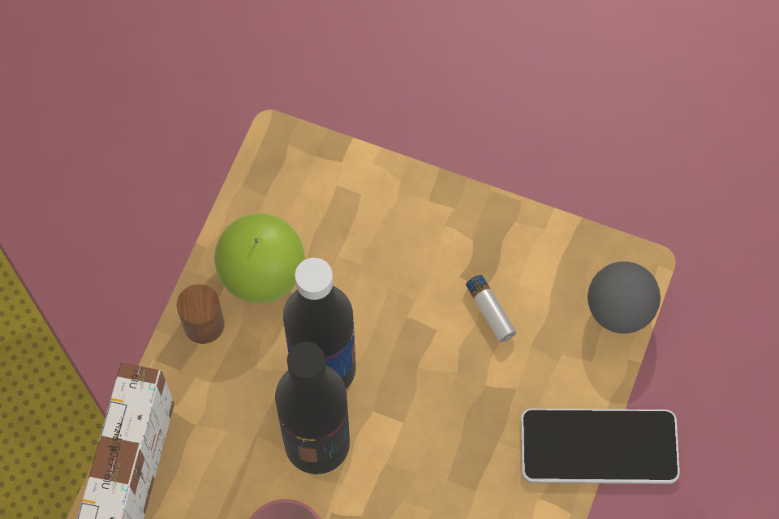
What's the z-distance of the cylinder near (200, 314) from the camera in m? Reply in plain English. Roughly 1.54 m.
I'm checking: the battery near (491, 308) further than 4 m from the camera? (yes/no) no
Between the phone near (600, 446) and the spot at (36, 368), which is nearer the lens? Reply in plain English. The phone near (600, 446) is closest.
Distance of the bottle near (312, 411) from the lens in m? Reply in plain English. 1.39 m from the camera.
How far does the spot at (551, 442) lie from the point of view of this shot in m? Reply in plain English. Close to 1.54 m.
What is the depth value of the spot at (503, 229) in m? Reply in plain English. That's 1.63 m.
